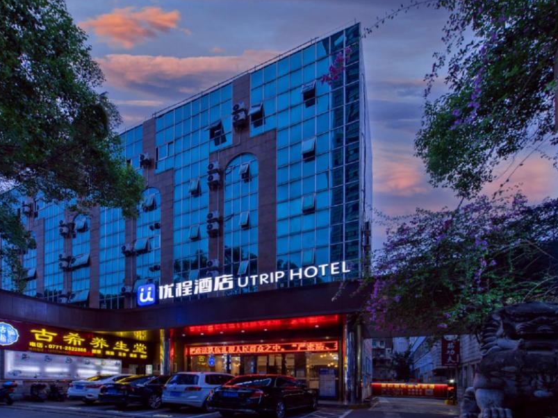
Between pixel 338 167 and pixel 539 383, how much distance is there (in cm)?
2343

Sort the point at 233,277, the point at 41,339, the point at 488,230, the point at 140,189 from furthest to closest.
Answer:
1. the point at 233,277
2. the point at 41,339
3. the point at 140,189
4. the point at 488,230

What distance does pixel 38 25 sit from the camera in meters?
10.2

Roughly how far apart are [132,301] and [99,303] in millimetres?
4174

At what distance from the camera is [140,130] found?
4064 centimetres

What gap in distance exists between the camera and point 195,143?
36160 millimetres

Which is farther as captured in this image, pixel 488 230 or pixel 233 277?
pixel 233 277

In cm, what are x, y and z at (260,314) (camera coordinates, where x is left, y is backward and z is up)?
(89, -2239, -497)

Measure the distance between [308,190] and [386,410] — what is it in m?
14.0

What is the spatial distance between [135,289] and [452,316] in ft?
99.4

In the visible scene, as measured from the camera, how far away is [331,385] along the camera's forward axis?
77.8ft

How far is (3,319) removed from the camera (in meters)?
22.0

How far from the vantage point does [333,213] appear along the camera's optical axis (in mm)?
28658

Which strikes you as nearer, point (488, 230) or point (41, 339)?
point (488, 230)

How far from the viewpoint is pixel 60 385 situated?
22.6 meters

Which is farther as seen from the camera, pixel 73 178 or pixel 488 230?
pixel 73 178

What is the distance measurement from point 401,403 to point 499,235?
18.4m

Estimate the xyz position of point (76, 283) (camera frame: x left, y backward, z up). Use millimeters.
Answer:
(18052, -41949, -6645)

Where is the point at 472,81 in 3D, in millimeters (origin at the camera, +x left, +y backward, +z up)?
(-3871, -9655, 2556)

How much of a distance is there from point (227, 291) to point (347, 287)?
13583 mm

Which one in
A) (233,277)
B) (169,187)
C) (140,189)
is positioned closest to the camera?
(140,189)

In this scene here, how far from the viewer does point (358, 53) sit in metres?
28.9

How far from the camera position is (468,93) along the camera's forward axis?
10.6 m
